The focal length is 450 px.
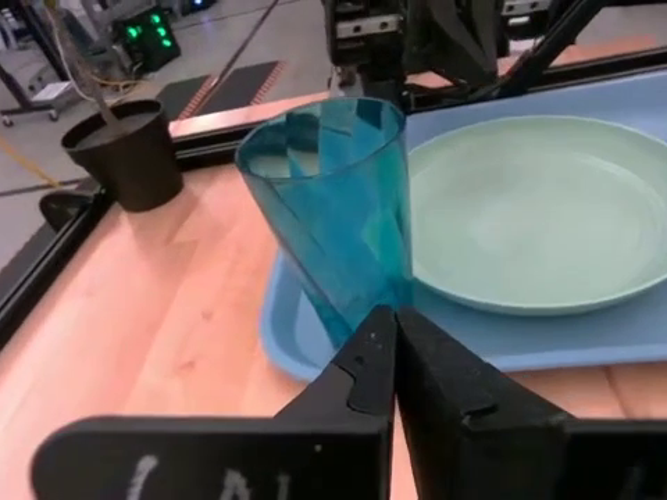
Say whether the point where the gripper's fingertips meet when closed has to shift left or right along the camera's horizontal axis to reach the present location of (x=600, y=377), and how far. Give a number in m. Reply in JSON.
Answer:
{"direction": "right", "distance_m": 0.147}

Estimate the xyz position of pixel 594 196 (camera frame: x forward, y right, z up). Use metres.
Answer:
(0.368, 0.218, 0.045)

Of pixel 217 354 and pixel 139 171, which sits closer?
pixel 217 354

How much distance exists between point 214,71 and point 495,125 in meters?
4.005

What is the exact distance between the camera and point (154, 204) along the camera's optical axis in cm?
55.1

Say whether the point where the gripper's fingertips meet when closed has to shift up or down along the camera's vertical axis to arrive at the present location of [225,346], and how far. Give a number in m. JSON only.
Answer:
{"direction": "down", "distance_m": 0.056}

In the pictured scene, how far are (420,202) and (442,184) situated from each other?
34mm

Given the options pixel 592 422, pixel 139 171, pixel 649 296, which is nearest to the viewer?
pixel 592 422

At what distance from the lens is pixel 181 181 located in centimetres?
57.4

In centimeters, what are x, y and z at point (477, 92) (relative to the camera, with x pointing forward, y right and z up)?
(52.2, 16.9, 18.4)

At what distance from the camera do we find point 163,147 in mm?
533

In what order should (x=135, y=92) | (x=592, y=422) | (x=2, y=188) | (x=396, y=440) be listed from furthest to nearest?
(x=135, y=92) → (x=2, y=188) → (x=396, y=440) → (x=592, y=422)

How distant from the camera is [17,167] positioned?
330.4 cm

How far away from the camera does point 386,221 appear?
239 mm

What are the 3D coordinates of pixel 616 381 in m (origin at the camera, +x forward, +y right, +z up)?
(0.258, 0.167, -0.078)

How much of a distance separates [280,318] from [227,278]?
0.102 meters

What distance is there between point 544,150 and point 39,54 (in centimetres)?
573.7

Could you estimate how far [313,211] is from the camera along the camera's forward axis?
21.7 centimetres

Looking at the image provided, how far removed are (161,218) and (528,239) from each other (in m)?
0.399

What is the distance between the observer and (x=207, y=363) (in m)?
0.348

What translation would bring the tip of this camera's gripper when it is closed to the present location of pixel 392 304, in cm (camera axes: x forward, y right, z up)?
(17.1, 2.3, -1.4)

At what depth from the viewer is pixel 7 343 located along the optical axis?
422 millimetres

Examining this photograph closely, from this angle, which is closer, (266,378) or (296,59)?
(266,378)

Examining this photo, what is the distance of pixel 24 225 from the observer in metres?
2.576

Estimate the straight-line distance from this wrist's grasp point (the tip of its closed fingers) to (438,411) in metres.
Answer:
0.043

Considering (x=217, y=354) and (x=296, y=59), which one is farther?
(x=296, y=59)

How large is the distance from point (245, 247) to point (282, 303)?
11.7cm
